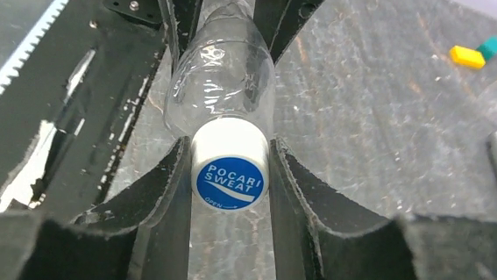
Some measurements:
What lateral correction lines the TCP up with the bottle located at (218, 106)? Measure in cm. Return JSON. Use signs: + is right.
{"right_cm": -0.6}
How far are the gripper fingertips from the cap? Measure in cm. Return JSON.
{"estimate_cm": 1.2}
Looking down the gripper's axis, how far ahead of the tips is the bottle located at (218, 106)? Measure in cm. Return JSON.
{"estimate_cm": 1.7}
